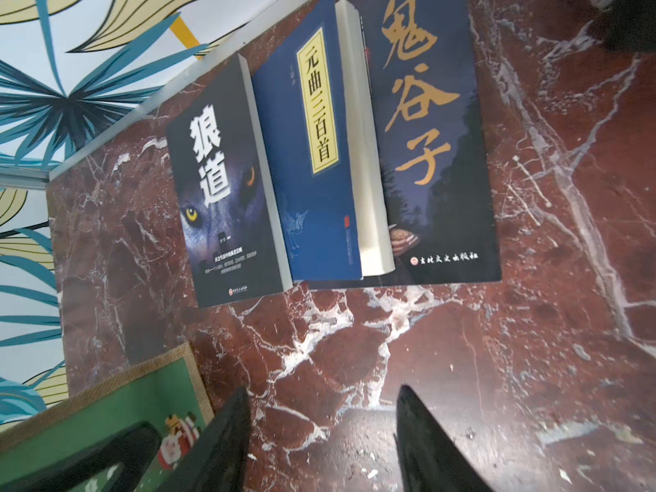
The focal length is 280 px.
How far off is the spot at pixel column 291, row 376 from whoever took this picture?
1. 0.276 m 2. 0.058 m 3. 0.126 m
1. 0.276 m
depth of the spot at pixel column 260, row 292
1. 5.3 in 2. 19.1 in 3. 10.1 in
3. 10.1 in
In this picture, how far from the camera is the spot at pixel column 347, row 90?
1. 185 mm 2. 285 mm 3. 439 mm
1. 185 mm
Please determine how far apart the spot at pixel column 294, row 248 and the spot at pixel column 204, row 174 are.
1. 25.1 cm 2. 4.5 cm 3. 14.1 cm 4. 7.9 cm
3. 14.1 cm
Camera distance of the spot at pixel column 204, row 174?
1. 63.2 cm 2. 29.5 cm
2. 29.5 cm
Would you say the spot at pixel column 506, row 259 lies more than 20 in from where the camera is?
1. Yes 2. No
2. No
